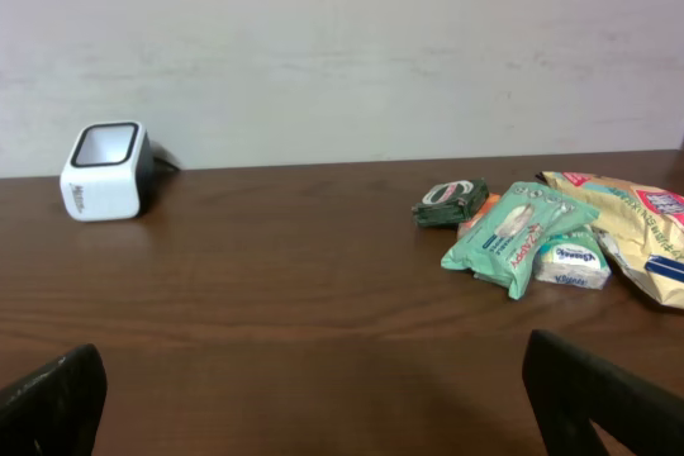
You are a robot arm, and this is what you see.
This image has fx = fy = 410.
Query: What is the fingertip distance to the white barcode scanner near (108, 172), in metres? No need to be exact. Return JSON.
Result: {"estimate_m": 0.44}
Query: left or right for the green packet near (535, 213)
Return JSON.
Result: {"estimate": "right"}
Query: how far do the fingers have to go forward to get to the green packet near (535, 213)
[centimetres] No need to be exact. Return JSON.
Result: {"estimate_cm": 27}
